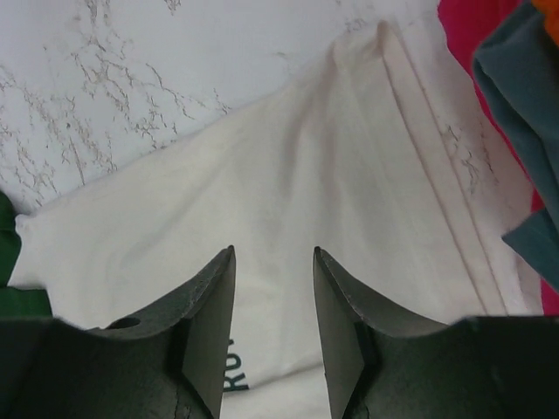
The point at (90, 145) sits 32 cm from the camera.
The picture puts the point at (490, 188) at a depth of 20 cm.
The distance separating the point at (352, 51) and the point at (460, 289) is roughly 17 cm.
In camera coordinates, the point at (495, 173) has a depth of 20 cm.
